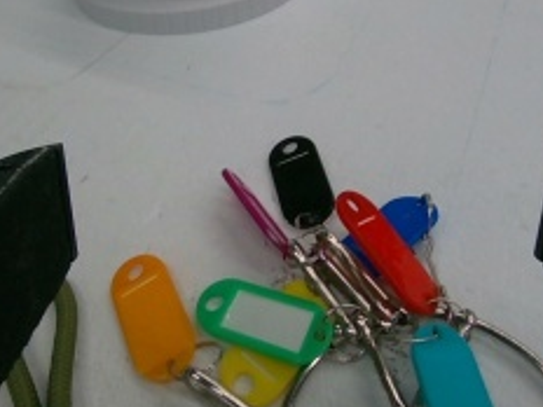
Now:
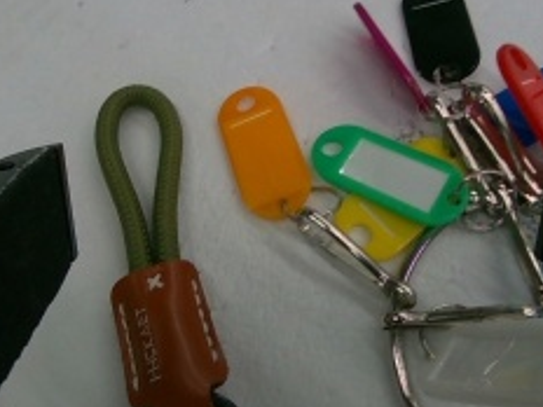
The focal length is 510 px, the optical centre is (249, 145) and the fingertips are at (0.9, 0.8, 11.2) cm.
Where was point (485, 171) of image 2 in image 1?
[344, 305]
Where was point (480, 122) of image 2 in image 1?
[335, 262]
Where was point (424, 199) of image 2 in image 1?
[294, 340]
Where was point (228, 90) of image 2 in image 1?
[120, 260]
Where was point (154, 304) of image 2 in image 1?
out of view
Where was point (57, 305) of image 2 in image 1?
out of view
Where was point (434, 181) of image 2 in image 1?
[301, 321]
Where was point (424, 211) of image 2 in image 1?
[295, 352]
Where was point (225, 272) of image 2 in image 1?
out of view
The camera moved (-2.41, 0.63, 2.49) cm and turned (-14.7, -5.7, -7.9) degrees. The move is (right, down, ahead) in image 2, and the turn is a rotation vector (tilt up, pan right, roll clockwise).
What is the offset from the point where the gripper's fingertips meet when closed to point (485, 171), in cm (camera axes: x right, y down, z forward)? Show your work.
In image 1: (344, 305)
Lens distortion: small
With the camera's turn undone = (344, 305) rotated by (14.7, 5.7, 7.9) degrees = (378, 186)
Parallax in x = 378 - 485 = -107 px
Pixels from centre = 378 - 249 = 129 px
Depth = (focal length * move right - pixels from centre * move ahead) / parallax = (510 * (-2.41) - 129 * 2.49) / (-107) = (-1229.1 - 321.21) / (-107) = -1550.31 / (-107) = 14.5 cm
Right of the camera = (x - centre x) * depth / focal length = (485 - 249) * 14.5 / 510 = 6.7 cm
Down from the camera = (y - centre y) * depth / focal length = (171 - 145) * 14.5 / 510 = 0.7 cm
From the fingertips = (right, down, depth) - fingertips = (6.7, 0.7, 14.5) - (0.9, 0.8, 11.2) = (5.8, -0.1, 3.3) cm
Between the fingers? no
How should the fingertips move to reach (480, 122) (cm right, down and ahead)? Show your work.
In image 1: (335, 262)
Lens distortion: small
With the camera's turn undone = (335, 262) rotated by (14.7, 5.7, 7.9) degrees = (377, 145)
Parallax in x = 377 - 480 = -103 px
Pixels from centre = 377 - 249 = 128 px
Depth = (focal length * move right - pixels from centre * move ahead) / parallax = (510 * (-2.41) - 128 * 2.49) / (-103) = (-1229.1 - 318.72) / (-103) = -1547.82 / (-103) = 15.0 cm
Right of the camera = (x - centre x) * depth / focal length = (480 - 249) * 15.0 / 510 = 6.8 cm
Down from the camera = (y - centre y) * depth / focal length = (122 - 145) * 15.0 / 510 = -0.7 cm
From the fingertips = (right, down, depth) - fingertips = (6.8, -0.7, 15.0) - (0.9, 0.8, 11.2) = (5.9, -1.5, 3.8) cm
Between the fingers? no
